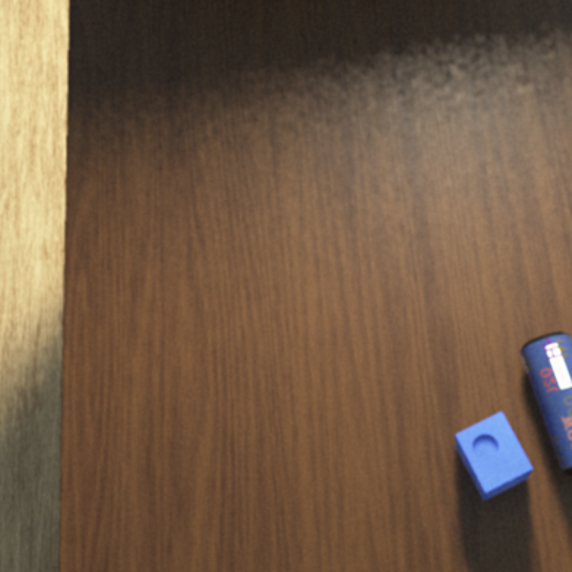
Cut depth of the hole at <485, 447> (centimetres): 0.4
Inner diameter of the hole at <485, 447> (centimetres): 2.5
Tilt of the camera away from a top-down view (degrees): 21
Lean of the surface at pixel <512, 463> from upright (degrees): 90
